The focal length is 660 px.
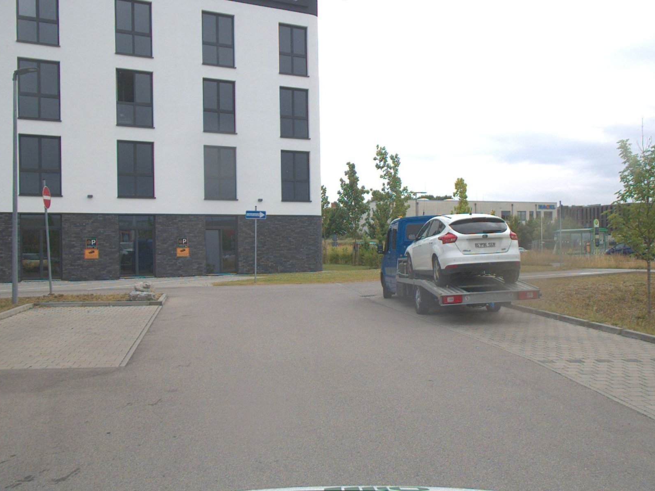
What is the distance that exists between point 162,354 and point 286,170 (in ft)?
85.9

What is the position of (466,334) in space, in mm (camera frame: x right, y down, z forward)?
(2484, 1509, 11738)

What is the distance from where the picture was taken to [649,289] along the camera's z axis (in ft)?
67.9

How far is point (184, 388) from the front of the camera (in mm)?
7184

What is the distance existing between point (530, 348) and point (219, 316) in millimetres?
7224

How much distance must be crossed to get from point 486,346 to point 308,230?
83.1 feet

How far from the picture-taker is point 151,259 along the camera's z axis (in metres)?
31.8

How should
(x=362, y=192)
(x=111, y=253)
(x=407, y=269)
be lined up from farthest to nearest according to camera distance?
(x=362, y=192) → (x=111, y=253) → (x=407, y=269)

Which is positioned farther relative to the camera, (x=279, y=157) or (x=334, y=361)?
(x=279, y=157)

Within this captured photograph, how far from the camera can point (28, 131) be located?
29.0 meters

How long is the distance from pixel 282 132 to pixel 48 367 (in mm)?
27349

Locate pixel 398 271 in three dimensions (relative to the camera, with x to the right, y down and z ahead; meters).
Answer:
(1.87, 0.65, 17.30)

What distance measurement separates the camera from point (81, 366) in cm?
871

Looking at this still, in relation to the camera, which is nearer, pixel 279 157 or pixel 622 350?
pixel 622 350

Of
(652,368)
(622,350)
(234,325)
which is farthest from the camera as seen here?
(234,325)

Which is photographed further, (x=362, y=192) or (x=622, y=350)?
(x=362, y=192)

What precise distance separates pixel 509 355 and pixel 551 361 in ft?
2.07

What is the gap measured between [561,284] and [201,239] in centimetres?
1773

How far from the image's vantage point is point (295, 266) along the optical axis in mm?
34801

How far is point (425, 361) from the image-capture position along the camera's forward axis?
8831 mm

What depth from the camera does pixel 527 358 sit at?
901 cm

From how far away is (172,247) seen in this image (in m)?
31.8

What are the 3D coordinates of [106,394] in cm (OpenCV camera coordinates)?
(-233, 149, 703)
